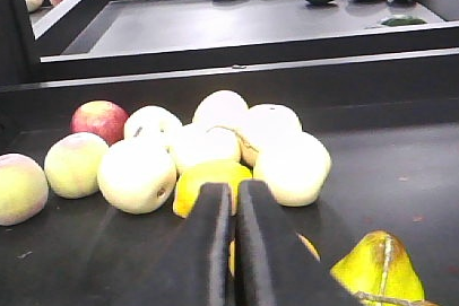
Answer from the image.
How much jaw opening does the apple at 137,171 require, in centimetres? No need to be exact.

Maybe 8 cm.

